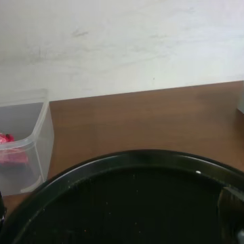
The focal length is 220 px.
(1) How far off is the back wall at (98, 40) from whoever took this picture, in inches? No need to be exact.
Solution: 22 inches
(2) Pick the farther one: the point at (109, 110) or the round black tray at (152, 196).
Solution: The point at (109, 110)
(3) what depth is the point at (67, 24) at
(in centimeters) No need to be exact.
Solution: 52 centimeters
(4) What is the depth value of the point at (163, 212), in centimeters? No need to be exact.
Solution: 27 centimeters
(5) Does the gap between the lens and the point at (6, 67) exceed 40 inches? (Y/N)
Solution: N
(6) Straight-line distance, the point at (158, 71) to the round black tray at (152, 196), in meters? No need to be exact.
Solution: 0.39 meters
